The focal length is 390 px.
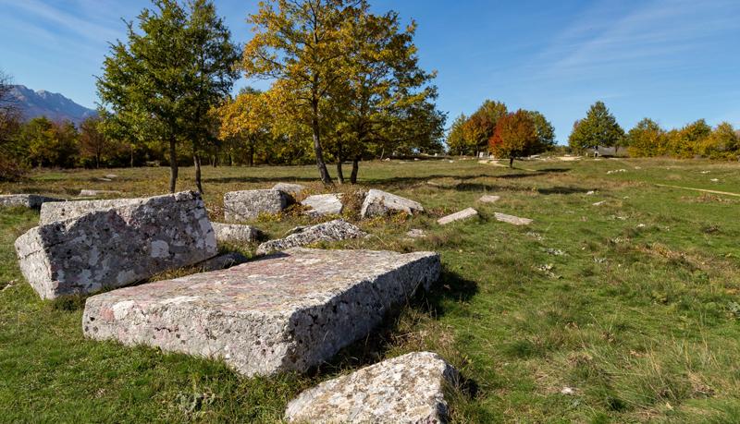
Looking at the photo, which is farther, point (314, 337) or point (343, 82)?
point (343, 82)

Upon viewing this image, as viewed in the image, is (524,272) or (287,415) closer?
(287,415)

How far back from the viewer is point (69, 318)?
6.47 metres

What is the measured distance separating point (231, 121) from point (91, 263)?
19.8 metres

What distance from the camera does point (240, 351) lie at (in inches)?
194

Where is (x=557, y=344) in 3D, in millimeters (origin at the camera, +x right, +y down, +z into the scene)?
(2747, 1940, 5703)

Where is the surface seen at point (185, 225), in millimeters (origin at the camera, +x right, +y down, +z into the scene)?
(-4000, 301, 8430)

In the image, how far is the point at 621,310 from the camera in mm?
7422

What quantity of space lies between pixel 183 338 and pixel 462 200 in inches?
737

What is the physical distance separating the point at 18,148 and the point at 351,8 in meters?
30.0

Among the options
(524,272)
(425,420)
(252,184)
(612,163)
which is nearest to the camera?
(425,420)

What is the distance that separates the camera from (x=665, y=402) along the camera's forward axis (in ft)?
12.9

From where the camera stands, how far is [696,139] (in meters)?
77.4

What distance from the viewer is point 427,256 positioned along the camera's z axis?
8297mm

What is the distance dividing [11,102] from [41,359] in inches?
1431

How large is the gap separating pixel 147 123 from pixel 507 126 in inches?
2122

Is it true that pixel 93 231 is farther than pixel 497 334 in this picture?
Yes

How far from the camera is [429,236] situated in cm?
1242

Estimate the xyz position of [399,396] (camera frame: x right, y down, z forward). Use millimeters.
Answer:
(317, 2011, 4227)

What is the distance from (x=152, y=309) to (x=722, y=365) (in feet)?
23.7

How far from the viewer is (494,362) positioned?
539cm

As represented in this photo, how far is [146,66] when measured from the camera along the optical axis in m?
26.1

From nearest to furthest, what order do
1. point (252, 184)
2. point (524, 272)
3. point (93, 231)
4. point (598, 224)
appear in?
point (93, 231)
point (524, 272)
point (598, 224)
point (252, 184)
